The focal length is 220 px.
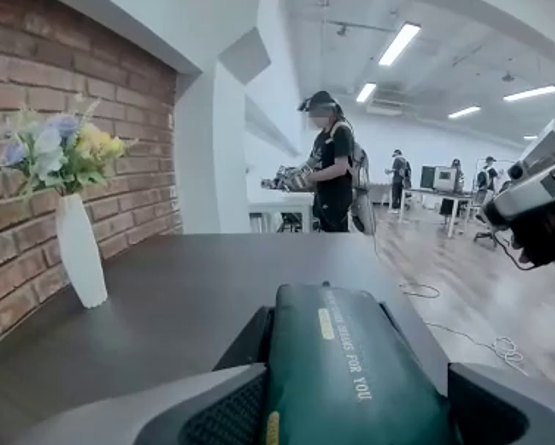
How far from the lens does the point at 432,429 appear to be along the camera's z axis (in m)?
0.044

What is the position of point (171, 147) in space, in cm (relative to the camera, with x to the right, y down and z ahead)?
(-46.2, -32.2, 97.5)

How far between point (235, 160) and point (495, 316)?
7.113ft

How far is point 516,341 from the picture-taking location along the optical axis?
30.47 inches

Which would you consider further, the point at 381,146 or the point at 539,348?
the point at 381,146

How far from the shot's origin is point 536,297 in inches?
43.80

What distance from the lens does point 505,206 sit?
4.71 inches

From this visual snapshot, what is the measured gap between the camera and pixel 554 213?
0.091 meters

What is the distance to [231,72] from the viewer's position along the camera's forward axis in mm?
1051

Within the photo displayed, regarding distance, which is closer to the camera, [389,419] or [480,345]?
[389,419]

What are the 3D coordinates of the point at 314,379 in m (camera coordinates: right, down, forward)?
(0.012, 0.065, 0.077)

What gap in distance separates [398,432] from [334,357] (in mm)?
43

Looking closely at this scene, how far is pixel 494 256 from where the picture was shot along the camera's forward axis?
2.154 m

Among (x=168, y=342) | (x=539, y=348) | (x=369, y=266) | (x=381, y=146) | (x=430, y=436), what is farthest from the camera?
(x=381, y=146)

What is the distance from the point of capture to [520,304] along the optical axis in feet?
3.597

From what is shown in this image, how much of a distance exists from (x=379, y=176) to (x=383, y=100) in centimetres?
182.4

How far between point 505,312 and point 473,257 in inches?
54.04

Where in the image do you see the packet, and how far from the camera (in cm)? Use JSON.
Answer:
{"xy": [345, 398], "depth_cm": 6.6}
